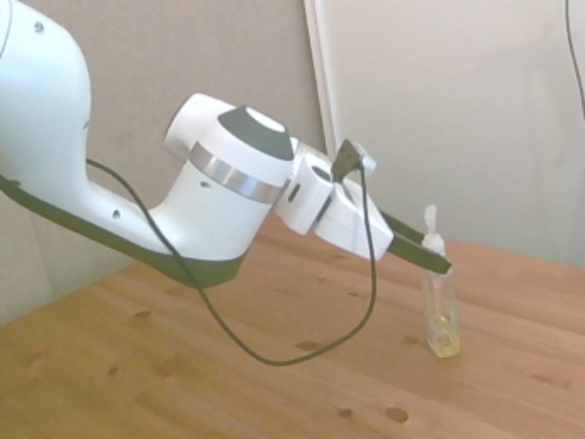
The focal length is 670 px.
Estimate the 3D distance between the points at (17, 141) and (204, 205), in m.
0.184
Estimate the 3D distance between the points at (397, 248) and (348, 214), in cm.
9.9
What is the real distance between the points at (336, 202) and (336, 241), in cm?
4.0
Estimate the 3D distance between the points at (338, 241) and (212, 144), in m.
0.165
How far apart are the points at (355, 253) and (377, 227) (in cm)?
3.5
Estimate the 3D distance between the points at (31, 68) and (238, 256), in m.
0.274
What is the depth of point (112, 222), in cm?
58.1
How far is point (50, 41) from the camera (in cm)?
49.1
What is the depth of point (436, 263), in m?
0.784
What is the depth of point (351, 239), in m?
0.697
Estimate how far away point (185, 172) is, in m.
0.653
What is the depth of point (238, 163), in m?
0.630
